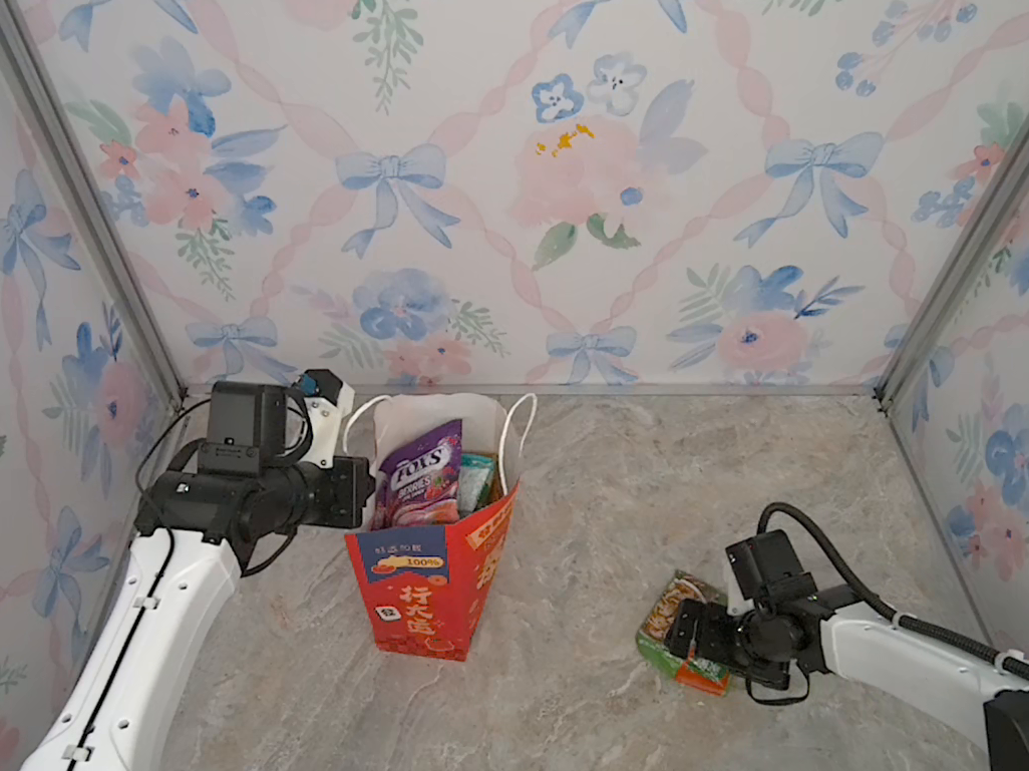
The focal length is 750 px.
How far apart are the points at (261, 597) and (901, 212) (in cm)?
101.2
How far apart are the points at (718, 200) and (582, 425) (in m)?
0.38
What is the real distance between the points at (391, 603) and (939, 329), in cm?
91.3
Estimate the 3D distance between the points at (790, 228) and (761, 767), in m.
0.71
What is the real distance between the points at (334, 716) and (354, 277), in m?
0.62
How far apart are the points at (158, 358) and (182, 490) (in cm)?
73.7
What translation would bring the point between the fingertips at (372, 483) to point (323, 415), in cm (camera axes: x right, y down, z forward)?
-3.3, -6.6, -8.6
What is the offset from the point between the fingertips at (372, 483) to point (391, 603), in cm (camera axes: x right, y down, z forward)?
1.4, 13.6, 5.1
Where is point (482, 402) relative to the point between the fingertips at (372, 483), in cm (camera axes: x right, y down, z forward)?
11.7, -9.2, 6.5
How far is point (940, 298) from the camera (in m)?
1.10
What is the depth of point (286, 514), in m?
0.64
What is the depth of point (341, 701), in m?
0.91
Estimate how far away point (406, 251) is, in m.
1.07
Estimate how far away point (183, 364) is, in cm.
122.5
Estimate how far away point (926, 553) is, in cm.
104.0
